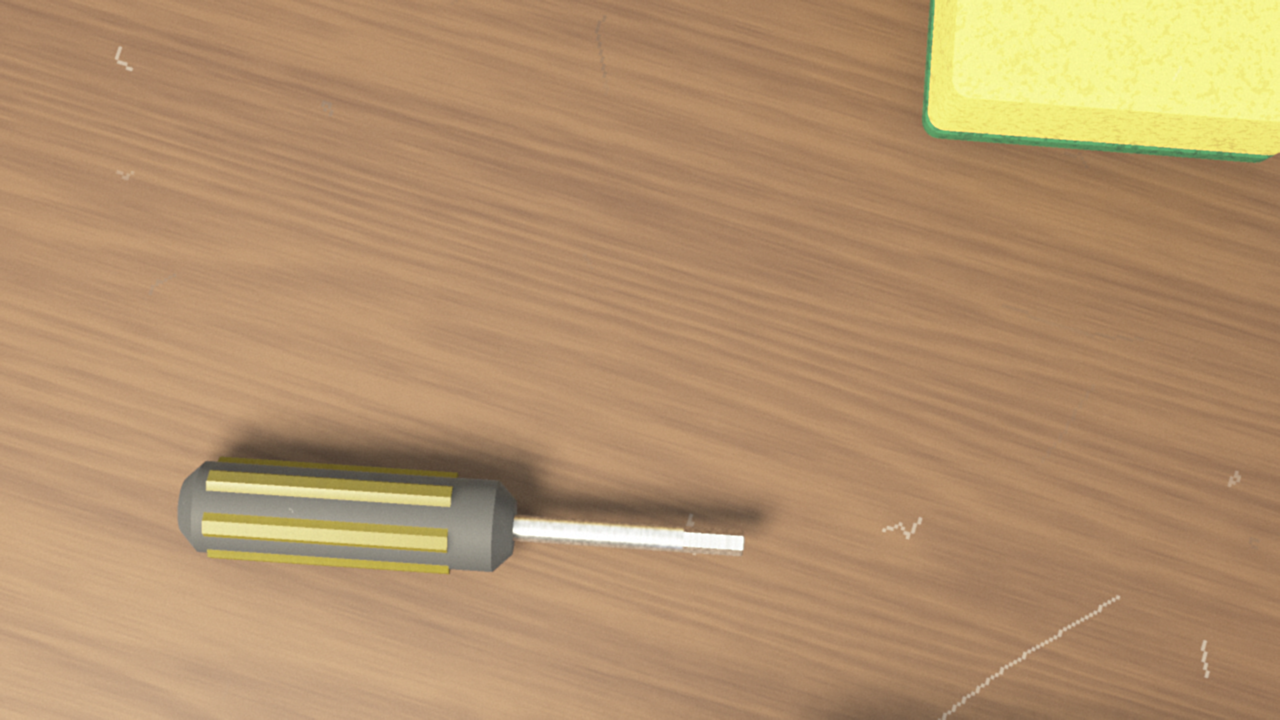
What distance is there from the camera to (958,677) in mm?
299

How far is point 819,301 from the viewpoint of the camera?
0.997 feet

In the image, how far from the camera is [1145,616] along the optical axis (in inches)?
11.78

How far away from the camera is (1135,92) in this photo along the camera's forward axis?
10.74 inches

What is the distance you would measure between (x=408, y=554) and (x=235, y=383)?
0.146 ft

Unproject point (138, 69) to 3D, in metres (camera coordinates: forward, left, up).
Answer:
(0.307, 0.086, 0.050)

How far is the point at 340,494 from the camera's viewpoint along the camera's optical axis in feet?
0.94

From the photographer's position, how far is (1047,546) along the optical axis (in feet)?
0.98

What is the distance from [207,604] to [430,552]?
0.139 feet

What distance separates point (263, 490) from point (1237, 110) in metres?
0.16

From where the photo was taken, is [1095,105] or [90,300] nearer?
[1095,105]

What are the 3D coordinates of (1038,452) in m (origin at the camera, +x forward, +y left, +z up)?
(0.302, -0.067, -0.016)

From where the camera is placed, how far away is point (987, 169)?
306mm

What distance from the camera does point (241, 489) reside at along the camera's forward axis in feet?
0.94

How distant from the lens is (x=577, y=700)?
0.30 metres

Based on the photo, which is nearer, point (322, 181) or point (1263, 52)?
point (1263, 52)

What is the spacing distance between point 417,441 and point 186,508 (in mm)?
40

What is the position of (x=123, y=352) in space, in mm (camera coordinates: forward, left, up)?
(303, 88, 1)

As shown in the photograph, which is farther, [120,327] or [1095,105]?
[120,327]

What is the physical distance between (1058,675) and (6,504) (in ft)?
0.59

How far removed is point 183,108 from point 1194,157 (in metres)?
0.17
